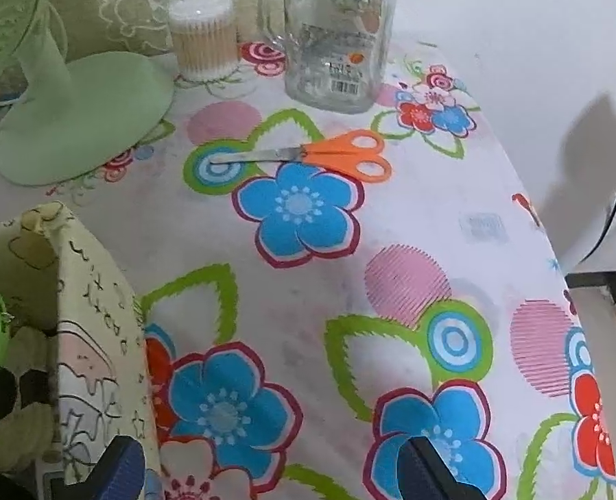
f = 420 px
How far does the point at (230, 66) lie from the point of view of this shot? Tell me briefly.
In camera coordinates, the point at (230, 66) has a depth of 35.3 cm.
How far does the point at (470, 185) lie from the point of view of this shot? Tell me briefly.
In camera coordinates, the point at (470, 185) has a depth of 29.4 cm.
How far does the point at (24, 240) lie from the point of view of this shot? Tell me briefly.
In camera coordinates, the point at (24, 240) has a depth of 14.5 cm.
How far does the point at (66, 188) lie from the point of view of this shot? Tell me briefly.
In camera coordinates, the point at (66, 188) has a depth of 28.3 cm.
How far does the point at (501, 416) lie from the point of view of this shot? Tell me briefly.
In camera coordinates, the point at (501, 416) has a depth of 20.3 cm.
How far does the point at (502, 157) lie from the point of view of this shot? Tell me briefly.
In camera coordinates, the point at (502, 157) has a depth of 31.7 cm.
